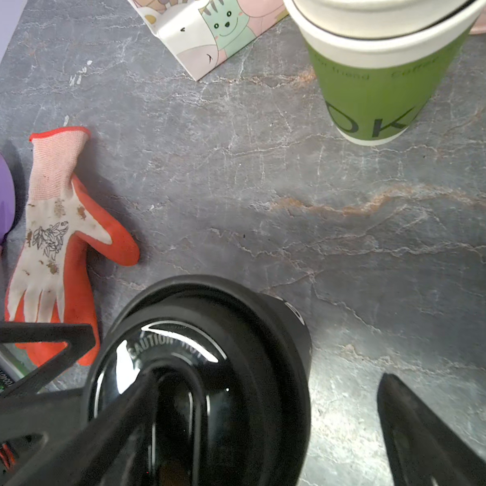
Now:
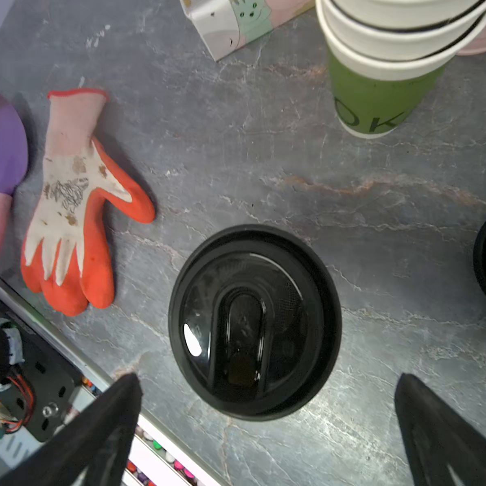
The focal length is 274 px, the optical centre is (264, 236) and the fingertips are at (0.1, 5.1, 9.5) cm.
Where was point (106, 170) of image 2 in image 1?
[85, 211]
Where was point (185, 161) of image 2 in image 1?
[169, 193]
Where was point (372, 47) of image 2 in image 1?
[355, 23]
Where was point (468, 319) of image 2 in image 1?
out of view
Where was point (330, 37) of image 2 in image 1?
[302, 23]
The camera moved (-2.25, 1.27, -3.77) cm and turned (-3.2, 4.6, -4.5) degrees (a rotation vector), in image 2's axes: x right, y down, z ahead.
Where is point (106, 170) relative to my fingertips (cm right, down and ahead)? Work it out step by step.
Same point in image 1: (85, 211)
Lens distortion: small
With the camera's turn undone = (85, 211) rotated by (3.2, -4.6, 4.5) degrees = (53, 178)
Shift in x = 53 - 106 = -53 px
Pixels from centre = 53 - 264 = -211 px
Depth = (focal length * move right - pixels from centre * move ahead) / shift = (274 * (-2.25) - (-211) * (-3.77)) / (-53) = (-616.5 - 795.47) / (-53) = -1411.97 / (-53) = 26.6 cm
Right of the camera ≈ -15.3 cm
Down from the camera ≈ -5.9 cm
From the fingertips = (right, down, depth) - fingertips = (-15.3, -5.9, 26.6) - (0.1, 5.1, 9.5) = (-15.4, -11.0, 17.1) cm
Between the fingers? no
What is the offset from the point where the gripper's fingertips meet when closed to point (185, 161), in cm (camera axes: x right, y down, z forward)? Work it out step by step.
Same point in image 1: (169, 193)
Lens distortion: small
With the camera's turn undone = (169, 193) rotated by (3.2, -4.6, 4.5) degrees = (147, 167)
Shift in x = 147 - 185 = -38 px
Pixels from centre = 147 - 264 = -117 px
Depth = (focal length * move right - pixels from centre * move ahead) / shift = (274 * (-2.25) - (-117) * (-3.77)) / (-38) = (-616.5 - 441.09) / (-38) = -1057.59 / (-38) = 27.8 cm
Right of the camera ≈ -8.0 cm
Down from the camera ≈ -7.1 cm
From the fingertips = (right, down, depth) - fingertips = (-8.0, -7.1, 27.8) - (0.1, 5.1, 9.5) = (-8.1, -12.2, 18.3) cm
Between the fingers? no
